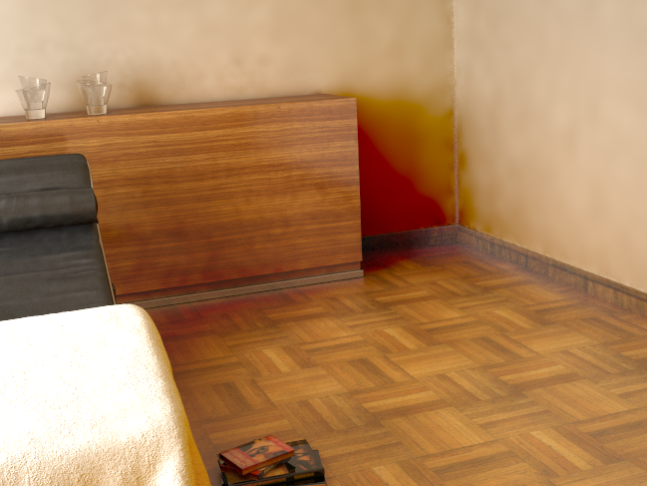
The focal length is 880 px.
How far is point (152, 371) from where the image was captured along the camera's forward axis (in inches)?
83.7

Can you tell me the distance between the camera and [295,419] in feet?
9.40

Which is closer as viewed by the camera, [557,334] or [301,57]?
[557,334]

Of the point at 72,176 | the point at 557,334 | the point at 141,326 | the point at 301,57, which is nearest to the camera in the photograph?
the point at 141,326

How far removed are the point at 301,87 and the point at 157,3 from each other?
2.82ft

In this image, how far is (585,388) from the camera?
302 cm

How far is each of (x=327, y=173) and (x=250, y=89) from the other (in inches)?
25.2

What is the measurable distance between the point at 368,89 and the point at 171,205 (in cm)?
134

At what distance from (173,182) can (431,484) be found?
204 cm

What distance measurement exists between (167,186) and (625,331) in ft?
6.68

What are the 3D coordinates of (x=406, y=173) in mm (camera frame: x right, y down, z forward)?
(460, -390, 4897)

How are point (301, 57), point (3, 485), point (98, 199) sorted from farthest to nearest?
point (301, 57) → point (98, 199) → point (3, 485)

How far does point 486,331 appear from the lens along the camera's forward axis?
3594mm

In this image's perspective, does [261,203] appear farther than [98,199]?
Yes

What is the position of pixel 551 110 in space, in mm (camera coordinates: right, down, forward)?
(1064, -619, 4100)

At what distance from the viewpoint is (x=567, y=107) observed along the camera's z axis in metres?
3.99

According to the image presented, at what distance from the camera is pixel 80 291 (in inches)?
116

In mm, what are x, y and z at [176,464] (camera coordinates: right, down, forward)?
(-323, 484, 1969)

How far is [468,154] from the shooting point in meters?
4.87

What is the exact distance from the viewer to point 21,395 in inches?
79.4

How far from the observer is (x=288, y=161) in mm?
4163

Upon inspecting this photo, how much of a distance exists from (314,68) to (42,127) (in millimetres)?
1500

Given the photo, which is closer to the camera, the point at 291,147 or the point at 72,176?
the point at 72,176
